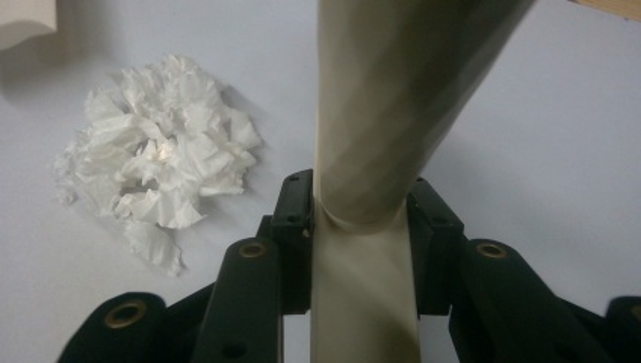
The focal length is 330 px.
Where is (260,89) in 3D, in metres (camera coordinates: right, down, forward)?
(-0.041, -0.065, 0.230)

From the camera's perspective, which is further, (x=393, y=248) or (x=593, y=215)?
(x=593, y=215)

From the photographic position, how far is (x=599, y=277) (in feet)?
0.521

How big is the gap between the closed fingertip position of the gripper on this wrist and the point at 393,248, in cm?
3.2

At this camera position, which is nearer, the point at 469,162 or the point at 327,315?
the point at 327,315

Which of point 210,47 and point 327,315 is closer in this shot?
point 327,315

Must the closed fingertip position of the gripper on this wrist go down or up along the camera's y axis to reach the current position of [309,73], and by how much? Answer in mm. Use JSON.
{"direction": "up", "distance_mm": 85}

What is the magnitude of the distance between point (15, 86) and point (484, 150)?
13.72 inches

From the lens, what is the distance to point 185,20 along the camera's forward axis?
0.886ft

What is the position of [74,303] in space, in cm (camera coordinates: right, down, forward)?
(-13.6, 6.7, 18.1)

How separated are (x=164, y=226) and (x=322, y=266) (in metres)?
0.127

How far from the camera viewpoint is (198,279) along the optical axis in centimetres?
17.9

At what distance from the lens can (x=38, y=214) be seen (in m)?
0.207

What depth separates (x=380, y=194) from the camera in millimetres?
71

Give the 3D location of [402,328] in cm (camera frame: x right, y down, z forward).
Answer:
(1.9, 3.3, 7.5)

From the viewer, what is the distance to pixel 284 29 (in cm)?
25.2

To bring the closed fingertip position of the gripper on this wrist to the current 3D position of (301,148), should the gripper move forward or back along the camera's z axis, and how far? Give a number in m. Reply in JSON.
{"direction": "forward", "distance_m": 0.094}

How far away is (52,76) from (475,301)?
1.081 feet

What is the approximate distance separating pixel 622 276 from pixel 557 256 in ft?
0.093

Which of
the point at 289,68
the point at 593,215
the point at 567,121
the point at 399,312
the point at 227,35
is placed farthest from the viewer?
the point at 227,35

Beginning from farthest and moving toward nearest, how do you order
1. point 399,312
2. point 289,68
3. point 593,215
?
point 289,68, point 593,215, point 399,312

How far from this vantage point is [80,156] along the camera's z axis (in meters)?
0.185

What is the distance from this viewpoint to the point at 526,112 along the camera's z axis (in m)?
0.200

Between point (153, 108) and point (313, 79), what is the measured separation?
0.106 m

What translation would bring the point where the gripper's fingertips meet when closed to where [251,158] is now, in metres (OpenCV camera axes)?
(-0.049, -0.023, 0.083)

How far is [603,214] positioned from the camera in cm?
17.1

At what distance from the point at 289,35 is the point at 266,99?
0.199 ft
